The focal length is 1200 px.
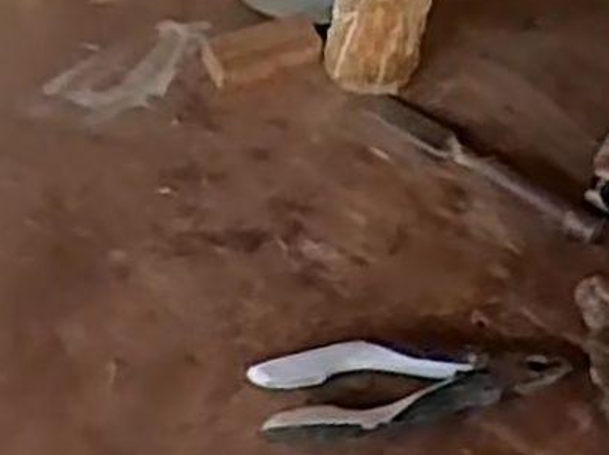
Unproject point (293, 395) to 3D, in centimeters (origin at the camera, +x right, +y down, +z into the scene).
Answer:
(-0.6, 10.0, 70.7)

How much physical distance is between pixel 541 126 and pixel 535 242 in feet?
0.372

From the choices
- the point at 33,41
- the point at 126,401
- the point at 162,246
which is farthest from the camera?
the point at 33,41

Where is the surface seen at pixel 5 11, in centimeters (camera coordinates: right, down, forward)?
(-21.3, -15.3, 86.1)

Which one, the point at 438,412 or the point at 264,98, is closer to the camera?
the point at 438,412

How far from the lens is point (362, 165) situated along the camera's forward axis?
81.8 cm

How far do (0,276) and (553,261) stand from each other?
0.356 meters

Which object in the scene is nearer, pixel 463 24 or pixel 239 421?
pixel 239 421

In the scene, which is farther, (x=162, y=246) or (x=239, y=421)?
(x=162, y=246)

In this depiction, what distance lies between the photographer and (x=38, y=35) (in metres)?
0.852

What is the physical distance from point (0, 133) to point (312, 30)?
233 millimetres

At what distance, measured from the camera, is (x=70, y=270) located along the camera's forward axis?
748 mm

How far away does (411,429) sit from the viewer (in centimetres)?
69.7

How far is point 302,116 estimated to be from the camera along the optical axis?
32.94 inches

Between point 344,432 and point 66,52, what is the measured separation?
1.134 feet

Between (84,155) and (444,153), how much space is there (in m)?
0.245

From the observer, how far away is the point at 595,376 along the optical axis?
0.724 metres

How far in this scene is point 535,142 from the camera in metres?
0.852

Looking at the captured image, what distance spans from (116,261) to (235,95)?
6.16 inches

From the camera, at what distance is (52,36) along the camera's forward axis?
0.852m

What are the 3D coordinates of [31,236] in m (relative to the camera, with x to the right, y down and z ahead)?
(-0.173, 0.005, 0.758)

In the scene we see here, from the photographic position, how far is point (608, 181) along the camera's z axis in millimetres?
777

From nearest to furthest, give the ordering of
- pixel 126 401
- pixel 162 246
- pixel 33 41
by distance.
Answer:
pixel 126 401 → pixel 162 246 → pixel 33 41
